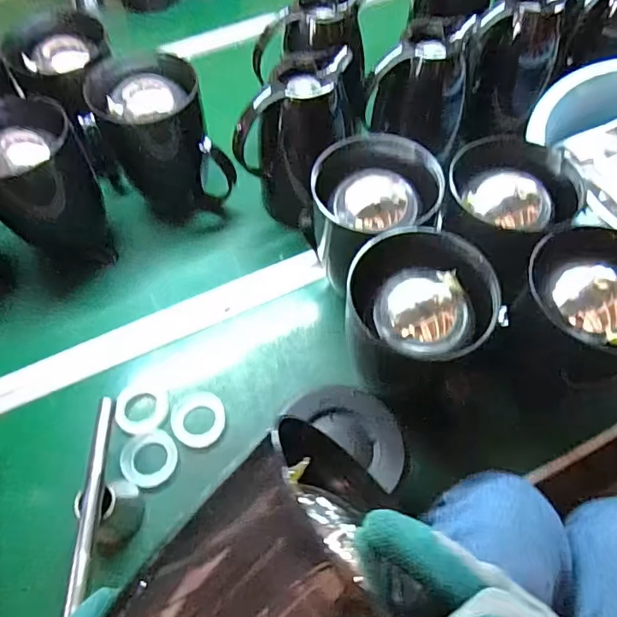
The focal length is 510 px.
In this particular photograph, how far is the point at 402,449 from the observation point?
436 mm

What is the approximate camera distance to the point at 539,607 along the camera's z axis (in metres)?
0.206

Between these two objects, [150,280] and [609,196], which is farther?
[150,280]

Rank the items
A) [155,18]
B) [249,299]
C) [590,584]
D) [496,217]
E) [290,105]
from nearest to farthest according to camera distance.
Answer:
[590,584], [496,217], [290,105], [249,299], [155,18]

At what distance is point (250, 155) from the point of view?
0.662 m

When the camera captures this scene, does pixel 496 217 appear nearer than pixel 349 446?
No

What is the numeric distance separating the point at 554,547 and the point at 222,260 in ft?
1.776

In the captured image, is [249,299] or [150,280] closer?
[249,299]

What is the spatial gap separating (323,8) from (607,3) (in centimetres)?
40.2

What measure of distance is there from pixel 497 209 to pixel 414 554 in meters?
0.399

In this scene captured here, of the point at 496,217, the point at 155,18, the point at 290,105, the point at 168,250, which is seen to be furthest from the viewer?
the point at 155,18

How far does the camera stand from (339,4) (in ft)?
2.214

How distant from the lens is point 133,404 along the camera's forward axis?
0.584 metres

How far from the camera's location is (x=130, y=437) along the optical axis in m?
0.561

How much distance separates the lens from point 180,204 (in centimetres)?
72.2

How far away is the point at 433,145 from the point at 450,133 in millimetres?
29

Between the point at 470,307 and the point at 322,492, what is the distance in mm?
269

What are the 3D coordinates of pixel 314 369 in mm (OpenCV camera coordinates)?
(8, 73, 609)

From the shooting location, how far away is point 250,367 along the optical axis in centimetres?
61.0

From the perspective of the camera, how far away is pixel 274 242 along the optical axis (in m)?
0.746

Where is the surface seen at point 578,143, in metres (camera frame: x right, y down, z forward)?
(0.367, -0.225, 0.690)

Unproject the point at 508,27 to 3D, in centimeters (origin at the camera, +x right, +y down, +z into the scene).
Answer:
(26.8, -37.7, 68.0)

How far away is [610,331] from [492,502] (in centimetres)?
18.3
